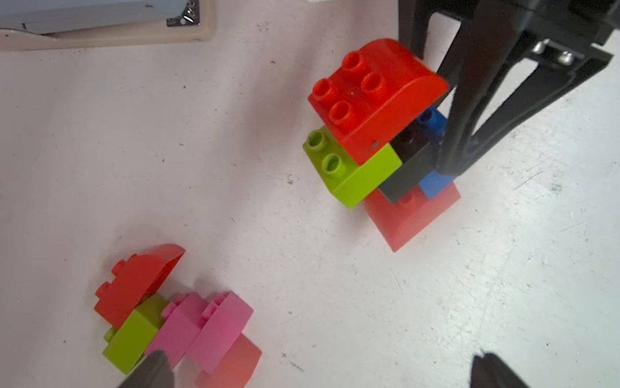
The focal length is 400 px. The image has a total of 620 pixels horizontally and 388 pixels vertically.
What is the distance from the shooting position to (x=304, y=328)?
268 mm

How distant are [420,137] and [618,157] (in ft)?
0.53

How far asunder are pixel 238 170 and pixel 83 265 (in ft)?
0.40

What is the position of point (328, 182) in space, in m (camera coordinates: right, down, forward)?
(0.008, -0.005, 0.173)

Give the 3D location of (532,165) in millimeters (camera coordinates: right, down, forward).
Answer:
(142, -18, 251)

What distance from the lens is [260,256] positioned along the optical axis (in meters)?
0.27

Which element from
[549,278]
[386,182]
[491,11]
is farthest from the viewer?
[549,278]

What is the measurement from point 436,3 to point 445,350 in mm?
197

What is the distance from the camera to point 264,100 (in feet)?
0.85

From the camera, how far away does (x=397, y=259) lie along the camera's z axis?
261 mm

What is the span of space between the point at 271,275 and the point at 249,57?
13.5cm

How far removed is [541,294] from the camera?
0.843 feet

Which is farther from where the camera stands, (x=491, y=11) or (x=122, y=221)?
(x=122, y=221)

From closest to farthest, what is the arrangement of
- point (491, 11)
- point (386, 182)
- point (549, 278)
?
1. point (491, 11)
2. point (386, 182)
3. point (549, 278)

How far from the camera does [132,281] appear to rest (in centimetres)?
24.1

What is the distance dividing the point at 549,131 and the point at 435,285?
11.8 centimetres

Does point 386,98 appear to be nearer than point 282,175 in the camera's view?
Yes

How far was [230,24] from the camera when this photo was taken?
257 millimetres

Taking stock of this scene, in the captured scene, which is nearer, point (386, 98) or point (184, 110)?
point (386, 98)

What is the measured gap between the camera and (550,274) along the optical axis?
256 mm

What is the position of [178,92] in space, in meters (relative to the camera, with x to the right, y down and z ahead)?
(-0.088, -0.065, 0.262)

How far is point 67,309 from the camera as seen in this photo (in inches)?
10.91

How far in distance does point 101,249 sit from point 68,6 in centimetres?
14.5
